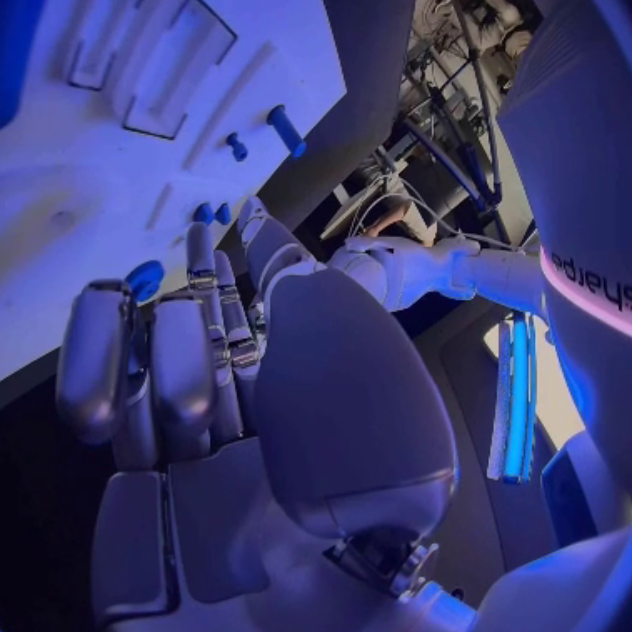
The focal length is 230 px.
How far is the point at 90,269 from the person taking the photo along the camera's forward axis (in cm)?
14.1

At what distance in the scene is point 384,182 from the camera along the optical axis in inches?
55.11

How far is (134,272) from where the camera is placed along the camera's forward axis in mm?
208

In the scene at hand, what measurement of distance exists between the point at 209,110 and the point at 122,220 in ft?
0.35

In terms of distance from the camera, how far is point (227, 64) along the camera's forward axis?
0.11 meters

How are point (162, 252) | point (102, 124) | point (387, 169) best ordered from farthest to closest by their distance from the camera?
point (387, 169) → point (162, 252) → point (102, 124)

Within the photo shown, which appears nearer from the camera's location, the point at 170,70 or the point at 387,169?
the point at 170,70

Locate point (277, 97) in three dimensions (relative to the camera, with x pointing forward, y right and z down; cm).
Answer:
(16.9, -3.1, -16.5)

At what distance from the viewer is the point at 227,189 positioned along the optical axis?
23.5 cm

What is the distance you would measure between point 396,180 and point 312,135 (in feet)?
4.23

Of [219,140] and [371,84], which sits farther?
[371,84]

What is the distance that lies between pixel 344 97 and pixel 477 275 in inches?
15.11

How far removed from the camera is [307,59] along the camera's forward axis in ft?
0.50

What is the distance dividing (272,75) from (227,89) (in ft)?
0.14

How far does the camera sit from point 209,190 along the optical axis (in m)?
0.21

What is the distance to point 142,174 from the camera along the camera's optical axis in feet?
0.41

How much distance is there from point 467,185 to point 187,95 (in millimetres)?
745

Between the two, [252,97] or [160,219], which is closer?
[252,97]

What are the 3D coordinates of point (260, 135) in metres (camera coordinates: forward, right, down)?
(0.200, -0.054, -0.152)

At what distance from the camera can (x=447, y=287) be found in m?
0.44

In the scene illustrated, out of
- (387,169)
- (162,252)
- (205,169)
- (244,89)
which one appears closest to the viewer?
(244,89)

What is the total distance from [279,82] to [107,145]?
0.15 metres

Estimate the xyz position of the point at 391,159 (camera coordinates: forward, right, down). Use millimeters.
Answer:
(1125, 446, -699)
